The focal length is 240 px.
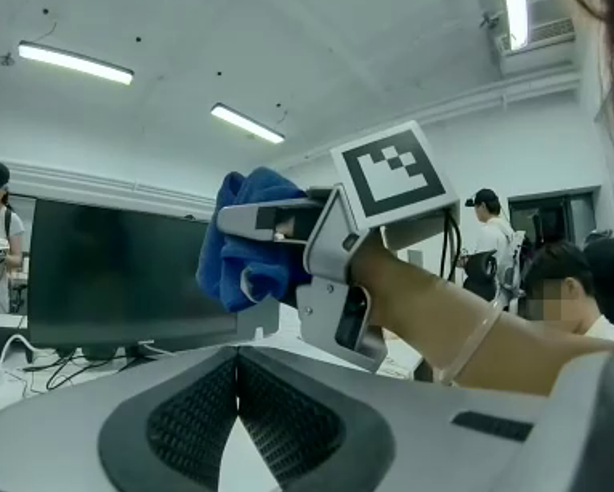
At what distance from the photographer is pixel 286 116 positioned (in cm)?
353.1

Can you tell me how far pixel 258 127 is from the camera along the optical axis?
2.895 m

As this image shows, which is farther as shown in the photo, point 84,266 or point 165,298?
point 165,298

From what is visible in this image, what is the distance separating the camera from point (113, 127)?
8.110 feet

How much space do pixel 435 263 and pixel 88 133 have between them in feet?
15.970

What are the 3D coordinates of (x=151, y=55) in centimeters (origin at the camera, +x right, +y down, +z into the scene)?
(-165.0, -223.8, 191.6)

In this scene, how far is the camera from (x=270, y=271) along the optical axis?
18.7cm

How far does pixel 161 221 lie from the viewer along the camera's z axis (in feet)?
1.888

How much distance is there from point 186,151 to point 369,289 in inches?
162.39

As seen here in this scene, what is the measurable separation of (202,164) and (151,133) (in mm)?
998

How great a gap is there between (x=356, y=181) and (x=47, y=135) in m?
3.913

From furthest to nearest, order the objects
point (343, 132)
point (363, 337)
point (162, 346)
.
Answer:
point (343, 132) → point (162, 346) → point (363, 337)

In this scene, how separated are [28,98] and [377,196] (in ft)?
13.774

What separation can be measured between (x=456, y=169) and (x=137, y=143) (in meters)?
4.395

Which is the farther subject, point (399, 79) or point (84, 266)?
point (399, 79)

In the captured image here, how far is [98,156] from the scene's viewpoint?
2372 mm

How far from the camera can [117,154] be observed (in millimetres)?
2585

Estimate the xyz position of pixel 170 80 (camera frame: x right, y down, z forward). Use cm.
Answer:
(-162.9, -215.1, 236.2)

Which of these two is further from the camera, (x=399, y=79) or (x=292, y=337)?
(x=399, y=79)

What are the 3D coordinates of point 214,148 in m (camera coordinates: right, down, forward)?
(-1.574, -1.741, 3.830)

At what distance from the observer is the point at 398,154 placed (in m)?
0.153

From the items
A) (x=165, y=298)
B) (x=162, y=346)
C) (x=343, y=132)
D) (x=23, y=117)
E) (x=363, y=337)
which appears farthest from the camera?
(x=343, y=132)

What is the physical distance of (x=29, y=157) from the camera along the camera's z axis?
1.628 metres
